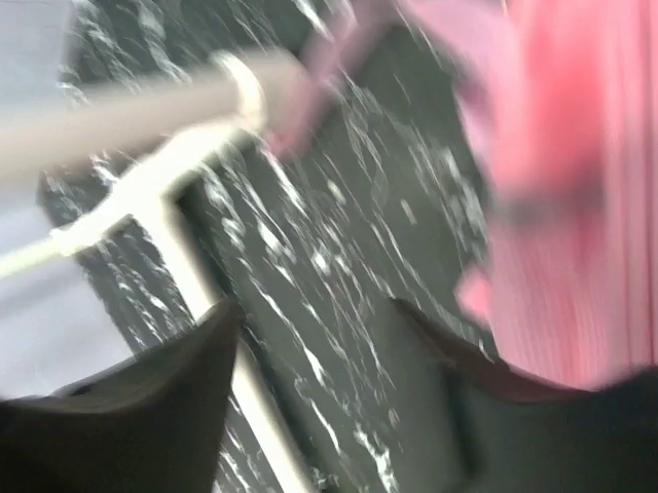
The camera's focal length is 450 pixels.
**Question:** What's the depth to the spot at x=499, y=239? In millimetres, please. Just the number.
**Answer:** 212

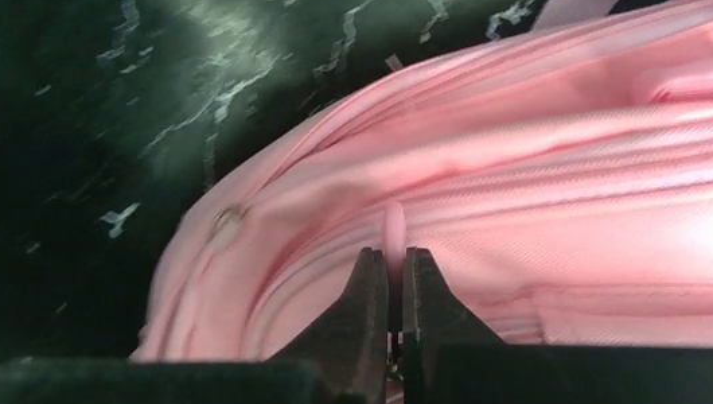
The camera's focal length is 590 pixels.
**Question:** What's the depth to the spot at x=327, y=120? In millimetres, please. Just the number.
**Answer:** 167

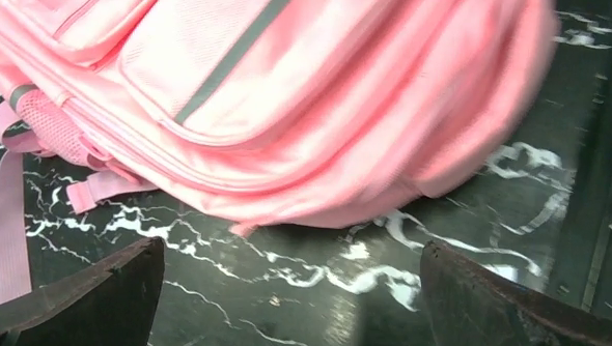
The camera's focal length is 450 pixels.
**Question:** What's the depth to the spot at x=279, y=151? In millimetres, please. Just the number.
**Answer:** 273

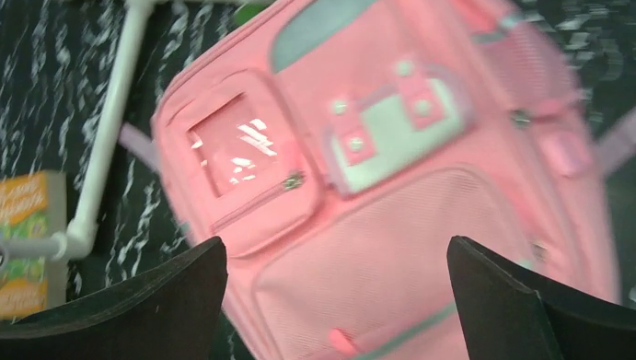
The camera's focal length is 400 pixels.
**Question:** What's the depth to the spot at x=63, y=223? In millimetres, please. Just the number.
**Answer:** 589

